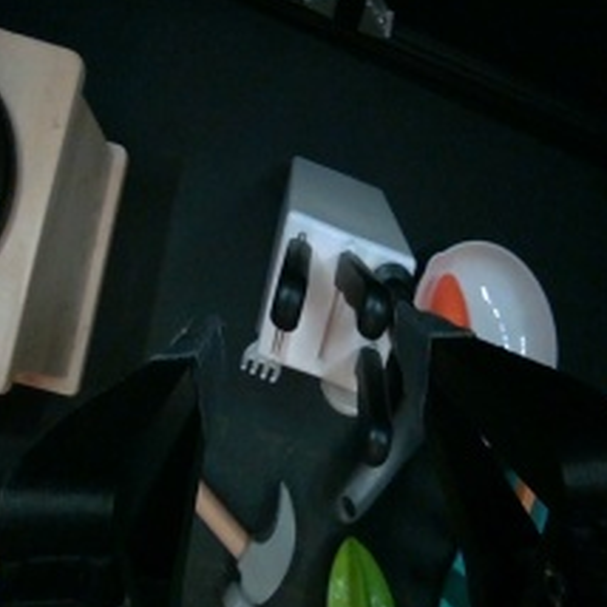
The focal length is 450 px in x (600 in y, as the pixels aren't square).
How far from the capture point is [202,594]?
0.318m

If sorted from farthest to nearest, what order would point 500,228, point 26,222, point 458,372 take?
point 500,228 > point 26,222 > point 458,372

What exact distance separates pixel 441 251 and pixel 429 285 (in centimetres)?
3.2

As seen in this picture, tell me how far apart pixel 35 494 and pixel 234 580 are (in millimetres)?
268

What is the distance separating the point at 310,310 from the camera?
0.762 ft

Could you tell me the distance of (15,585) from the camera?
0.068 metres

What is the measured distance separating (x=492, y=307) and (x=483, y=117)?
0.411 ft

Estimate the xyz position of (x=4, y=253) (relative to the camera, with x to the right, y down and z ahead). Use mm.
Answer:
(-155, -19, 223)

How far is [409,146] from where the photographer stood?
0.372 meters

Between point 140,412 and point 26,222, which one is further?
point 26,222

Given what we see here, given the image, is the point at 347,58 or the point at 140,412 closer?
the point at 140,412

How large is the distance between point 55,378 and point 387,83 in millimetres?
312

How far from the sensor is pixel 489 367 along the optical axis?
10.1 centimetres

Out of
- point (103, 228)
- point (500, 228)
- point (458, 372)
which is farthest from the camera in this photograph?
point (500, 228)

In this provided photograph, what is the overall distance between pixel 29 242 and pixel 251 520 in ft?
0.665

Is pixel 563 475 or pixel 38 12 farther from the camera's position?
pixel 38 12

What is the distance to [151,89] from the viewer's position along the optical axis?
13.82 inches

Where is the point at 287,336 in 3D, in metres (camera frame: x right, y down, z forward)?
(-0.008, 0.013, 0.236)

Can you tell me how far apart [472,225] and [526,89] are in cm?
9.9

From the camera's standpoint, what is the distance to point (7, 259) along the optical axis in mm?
223

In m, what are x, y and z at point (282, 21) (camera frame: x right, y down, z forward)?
(-0.018, -0.180, 0.370)

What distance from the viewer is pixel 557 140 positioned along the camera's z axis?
1.264 feet

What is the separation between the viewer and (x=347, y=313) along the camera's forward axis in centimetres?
22.9
